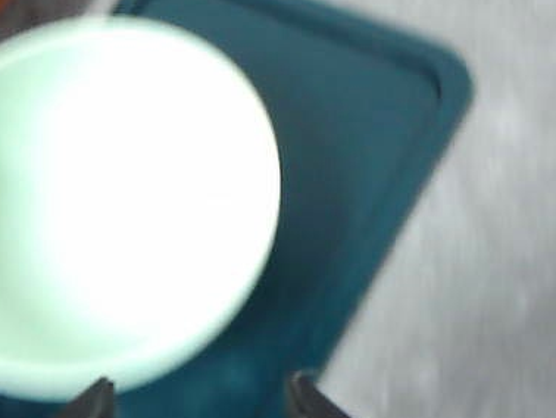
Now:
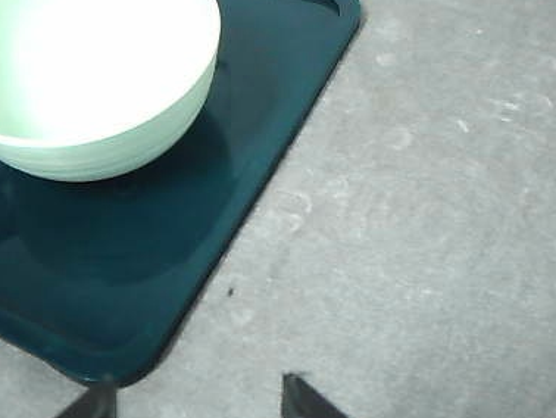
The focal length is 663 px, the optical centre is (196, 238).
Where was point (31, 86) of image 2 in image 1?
[25, 201]
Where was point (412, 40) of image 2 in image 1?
[539, 137]
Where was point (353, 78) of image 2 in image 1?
[453, 195]
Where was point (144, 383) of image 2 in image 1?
out of view
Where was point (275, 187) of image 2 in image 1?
[340, 368]
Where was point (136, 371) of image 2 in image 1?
out of view
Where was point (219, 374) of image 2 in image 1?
out of view
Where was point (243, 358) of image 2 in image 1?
out of view
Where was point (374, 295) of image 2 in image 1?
out of view
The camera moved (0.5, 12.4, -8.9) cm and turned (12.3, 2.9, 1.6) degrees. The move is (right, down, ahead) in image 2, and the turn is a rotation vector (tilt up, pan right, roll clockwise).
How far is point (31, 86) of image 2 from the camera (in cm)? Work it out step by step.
In image 1: (25, 201)
Lens distortion: small
With the camera's turn undone = (25, 201) rotated by (-12.3, -2.9, -1.6) degrees = (-13, 350)
Shift in y = 350 − 86 = 264 px
Pixels from centre = 350 − 238 = 112 px
Depth = (focal length × move down − pixels from centre × move ahead) / shift = (663 × 12.4 − 112 × (-8.9)) / 264 = (8221.2 − (-996.8)) / 264 = 9218 / 264 = 34.9 cm
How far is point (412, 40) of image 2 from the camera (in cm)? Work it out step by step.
In image 1: (539, 137)
Lens distortion: small
With the camera's turn undone = (539, 137) rotated by (-12.3, -2.9, -1.6) degrees = (493, 272)
Shift in y = 272 − 40 = 232 px
Pixels from centre = 272 − 238 = 34 px
Depth = (focal length × move down − pixels from centre × move ahead) / shift = (663 × 12.4 − 34 × (-8.9)) / 232 = (8221.2 − (-302.6)) / 232 = 8523.8 / 232 = 36.7 cm
